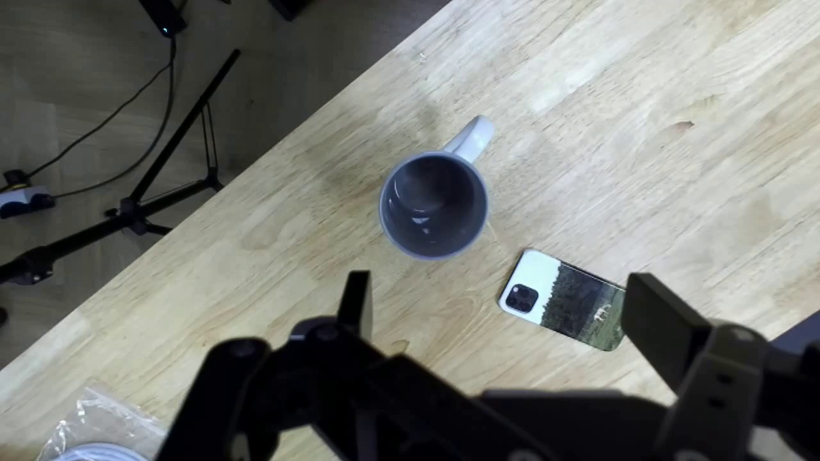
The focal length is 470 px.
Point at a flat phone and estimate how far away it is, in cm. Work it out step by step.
Pixel: (567, 300)
Endpoints: (555, 331), (581, 268)
Apparent span = sqrt((581 - 555)**2 + (331 - 268)**2) = 68 px
Real span ~ 7.5 cm
Depth = focal length * real span / apparent span = 470 * 7.5 / 68 = 51.8 cm
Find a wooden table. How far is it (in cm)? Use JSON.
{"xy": [615, 191], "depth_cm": 49.1}
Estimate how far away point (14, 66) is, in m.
1.078
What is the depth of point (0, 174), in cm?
112.0
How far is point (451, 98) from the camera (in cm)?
45.9
